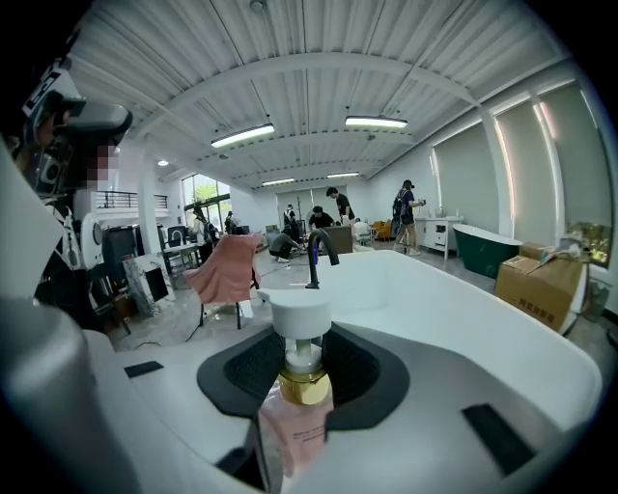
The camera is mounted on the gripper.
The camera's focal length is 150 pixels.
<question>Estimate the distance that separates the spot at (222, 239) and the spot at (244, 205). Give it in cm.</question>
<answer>about 489.7 cm</answer>
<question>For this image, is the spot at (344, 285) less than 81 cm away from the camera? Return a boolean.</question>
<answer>false</answer>
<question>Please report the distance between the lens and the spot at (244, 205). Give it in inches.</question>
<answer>about 206.6 in</answer>
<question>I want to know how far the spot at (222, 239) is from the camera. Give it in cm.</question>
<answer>about 100.3 cm</answer>
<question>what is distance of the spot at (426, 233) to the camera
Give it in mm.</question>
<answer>about 2698 mm</answer>
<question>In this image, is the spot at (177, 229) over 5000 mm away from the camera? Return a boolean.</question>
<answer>false</answer>
